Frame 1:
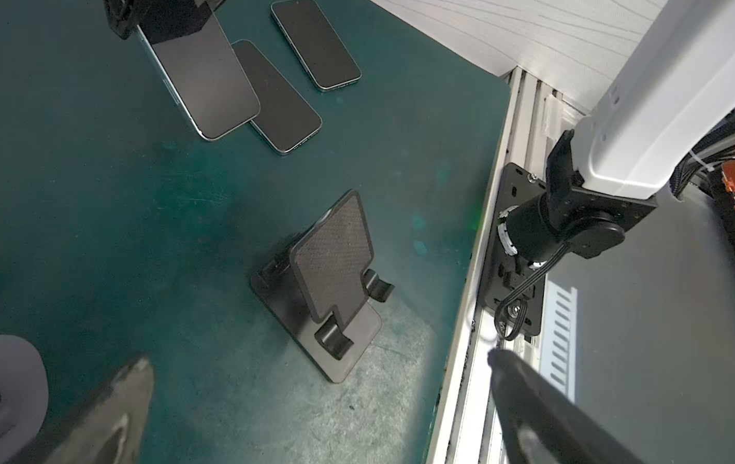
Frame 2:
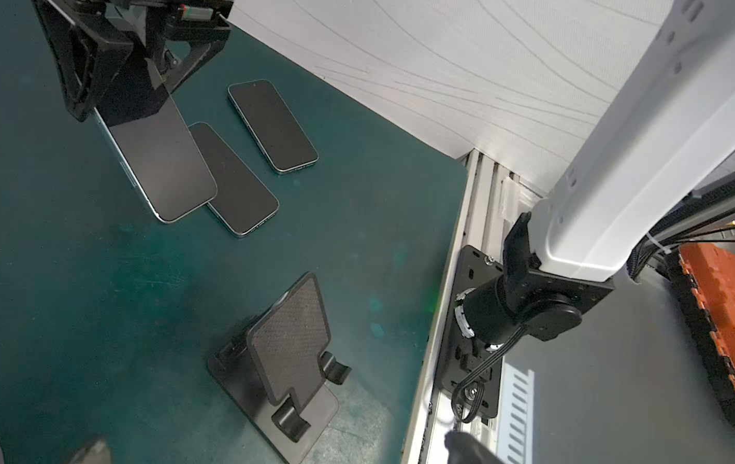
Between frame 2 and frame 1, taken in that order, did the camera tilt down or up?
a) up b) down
b) down

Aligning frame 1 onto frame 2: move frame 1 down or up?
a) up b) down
b) down

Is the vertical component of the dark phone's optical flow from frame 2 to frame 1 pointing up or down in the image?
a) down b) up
b) up

